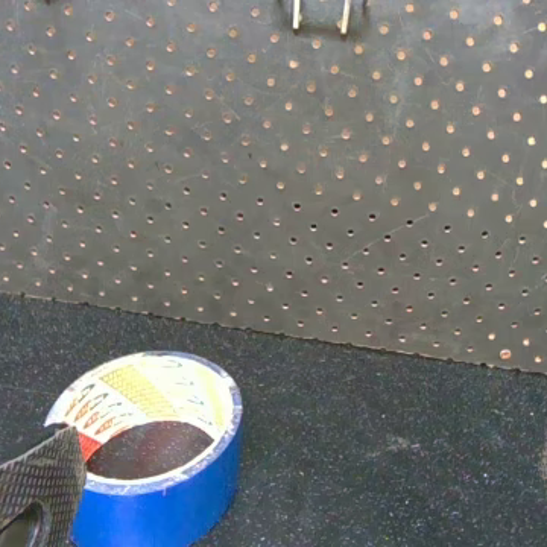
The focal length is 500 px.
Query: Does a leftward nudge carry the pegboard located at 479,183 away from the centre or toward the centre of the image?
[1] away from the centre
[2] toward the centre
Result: 2
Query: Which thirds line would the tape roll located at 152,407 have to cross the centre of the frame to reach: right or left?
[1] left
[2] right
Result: 2
